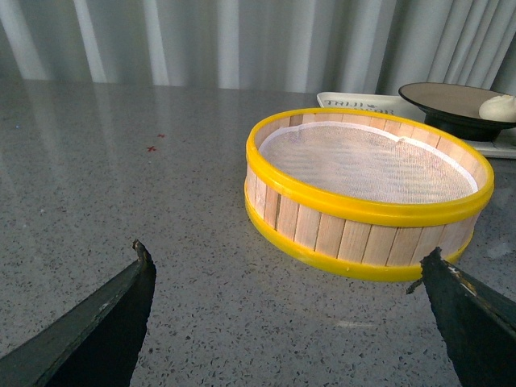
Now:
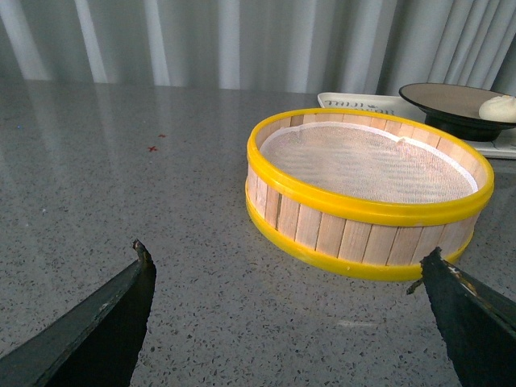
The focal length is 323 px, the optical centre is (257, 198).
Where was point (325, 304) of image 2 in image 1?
[324, 305]
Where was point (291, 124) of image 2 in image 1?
[290, 124]
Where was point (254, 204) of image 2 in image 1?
[253, 204]
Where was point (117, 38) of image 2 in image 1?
[116, 38]
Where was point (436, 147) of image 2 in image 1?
[436, 146]
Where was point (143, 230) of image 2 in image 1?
[142, 230]
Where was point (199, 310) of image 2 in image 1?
[198, 311]
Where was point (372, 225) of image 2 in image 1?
[371, 225]
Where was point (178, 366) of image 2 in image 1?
[176, 368]
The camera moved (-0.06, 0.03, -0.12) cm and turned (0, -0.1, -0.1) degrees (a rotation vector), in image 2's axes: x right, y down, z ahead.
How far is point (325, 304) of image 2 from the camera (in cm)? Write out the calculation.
Match in image 1: (324, 305)
Lens distortion: small
Without the rotation = (324, 305) rotated by (0, 0.1, 0.1) degrees = (324, 305)
Disparity in x = 324 - 325 = -1 px, too small to triangulate
Depth by eye ≈ 22.3 cm
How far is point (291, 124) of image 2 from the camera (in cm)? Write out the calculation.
Match in image 1: (290, 124)
Lens distortion: small
Without the rotation = (290, 124) rotated by (0, 0.1, 0.1) degrees = (291, 124)
Disparity in x = 291 - 291 = 0 px, too small to triangulate
Depth by eye ≈ 38.0 cm
